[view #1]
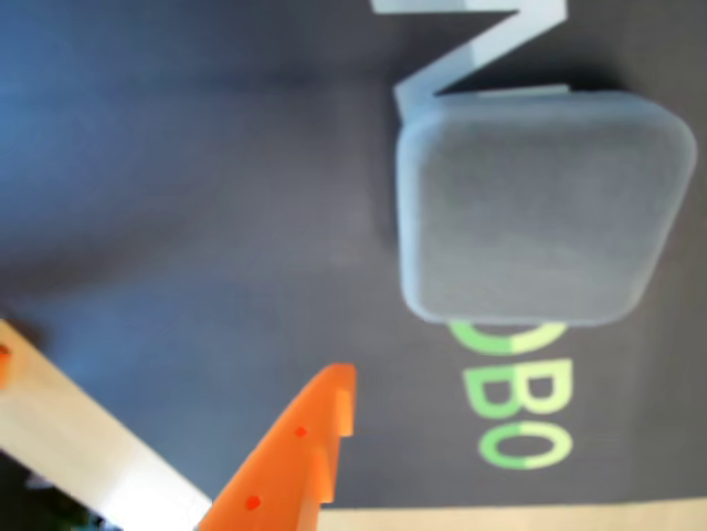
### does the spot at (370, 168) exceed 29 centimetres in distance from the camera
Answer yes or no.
No.

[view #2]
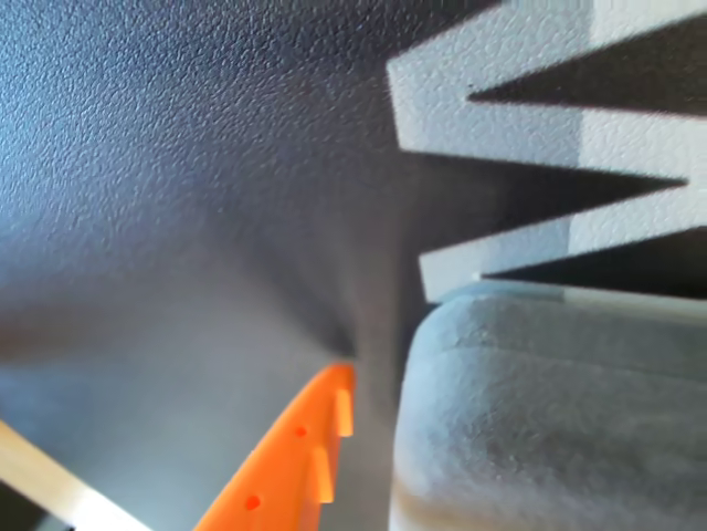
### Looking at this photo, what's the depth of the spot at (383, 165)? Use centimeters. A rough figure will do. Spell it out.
Eight centimetres.

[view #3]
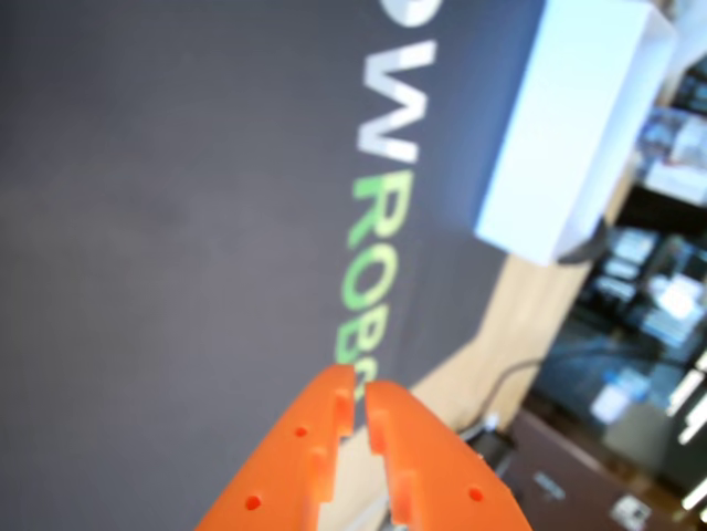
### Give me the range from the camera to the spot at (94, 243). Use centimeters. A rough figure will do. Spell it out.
Ten centimetres.

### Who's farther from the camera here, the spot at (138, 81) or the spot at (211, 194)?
The spot at (211, 194).

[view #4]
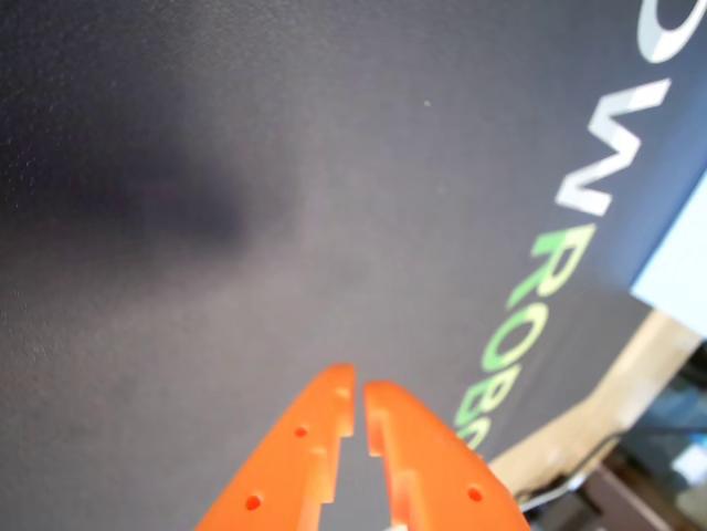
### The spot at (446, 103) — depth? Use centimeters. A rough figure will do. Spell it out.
Fourteen centimetres.

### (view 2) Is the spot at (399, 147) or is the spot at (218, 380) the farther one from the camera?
The spot at (218, 380).

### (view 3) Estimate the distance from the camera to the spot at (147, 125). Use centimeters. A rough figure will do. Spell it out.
Ten centimetres.

